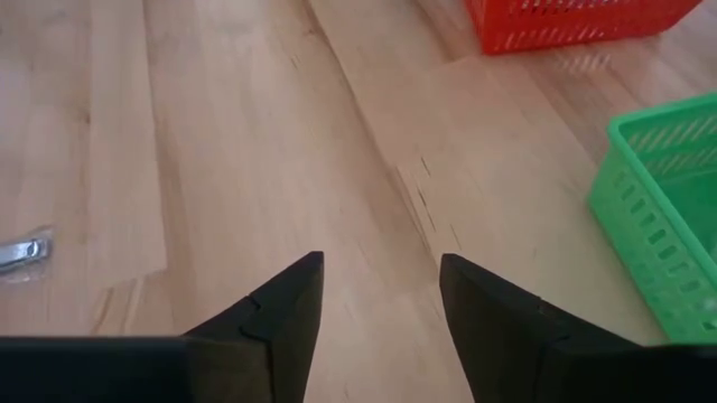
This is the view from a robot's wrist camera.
What distance is the spot at pixel (666, 183) from the camera at in mm? Just the number.
Answer:
192
Under 400 mm from the camera, the spot at pixel (601, 129)?
Answer:
Yes.
Camera-to-spot at pixel (573, 65) range in mm? Just the number.
Answer:
243
From where this photo was taken, how far away is the spot at pixel (57, 161) in mm? Just the number.
Answer:
247
